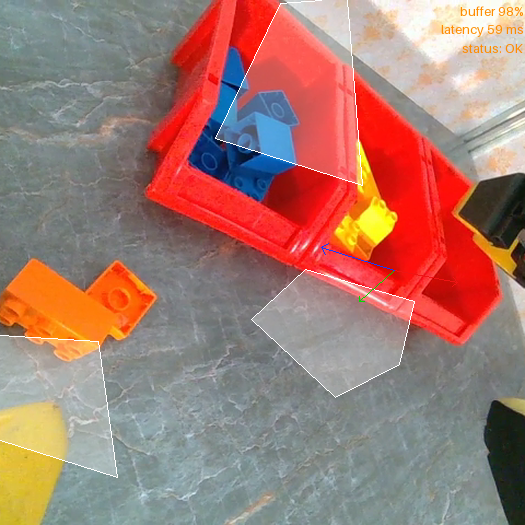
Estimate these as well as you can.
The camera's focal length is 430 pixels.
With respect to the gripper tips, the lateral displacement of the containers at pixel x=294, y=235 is 0.6 inches right.
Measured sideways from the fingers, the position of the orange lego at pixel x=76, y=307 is 3.6 inches left.
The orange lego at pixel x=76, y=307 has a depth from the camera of 7.9 inches.
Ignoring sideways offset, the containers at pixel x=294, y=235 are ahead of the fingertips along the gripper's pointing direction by 8.4 inches.
